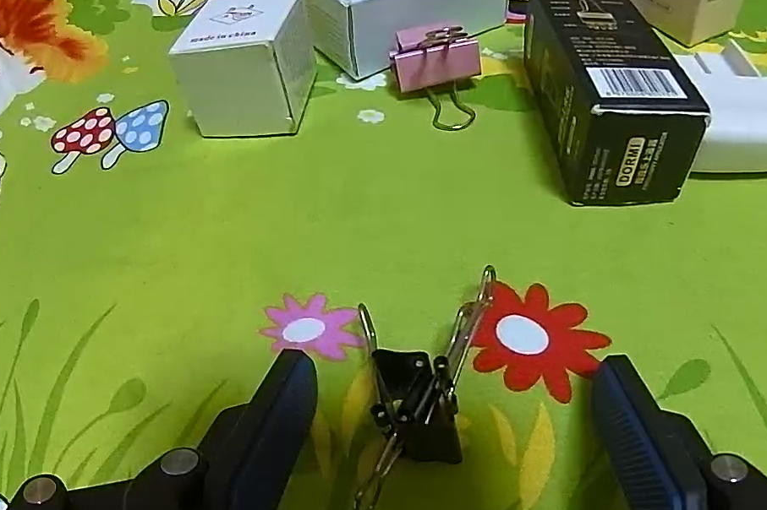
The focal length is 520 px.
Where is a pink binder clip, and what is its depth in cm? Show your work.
Position in the image: (436, 61)
Opposite edges: (396, 75), (476, 75)
Apparent size = 476 - 396 = 80 px
True size: about 3.1 cm
Depth = focal length * true size / apparent size = 520 * 3.1 / 80 = 20.1 cm
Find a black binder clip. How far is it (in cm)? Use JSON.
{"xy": [421, 405], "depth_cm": 10.9}
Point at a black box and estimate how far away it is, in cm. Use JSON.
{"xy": [610, 89], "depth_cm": 13.8}
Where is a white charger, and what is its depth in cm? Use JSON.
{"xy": [749, 122], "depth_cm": 15.7}
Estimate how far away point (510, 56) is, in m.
0.22
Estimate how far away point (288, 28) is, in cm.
16.6
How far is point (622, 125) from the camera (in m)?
0.14
